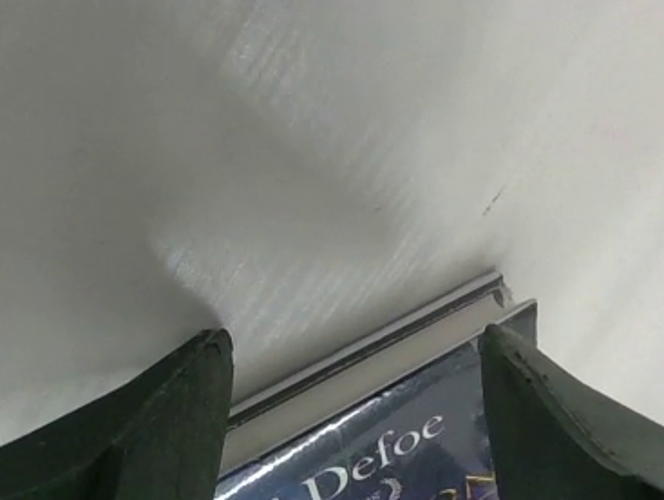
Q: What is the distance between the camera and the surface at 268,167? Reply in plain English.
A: By my estimate, the surface at 268,167 is 13.5 cm from the camera.
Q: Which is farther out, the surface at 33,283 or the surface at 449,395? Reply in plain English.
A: For the surface at 33,283 versus the surface at 449,395, the deeper object is the surface at 449,395.
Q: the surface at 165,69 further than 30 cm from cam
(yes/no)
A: no
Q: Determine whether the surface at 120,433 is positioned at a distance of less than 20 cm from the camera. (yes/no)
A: yes
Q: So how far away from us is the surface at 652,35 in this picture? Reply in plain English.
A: The range from the camera to the surface at 652,35 is 16.7 cm.
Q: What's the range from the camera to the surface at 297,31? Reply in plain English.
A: The surface at 297,31 sits 12.4 cm from the camera.
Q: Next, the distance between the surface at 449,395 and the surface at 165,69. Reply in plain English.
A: Taking depth into account, the surface at 449,395 and the surface at 165,69 are 10.0 cm apart.
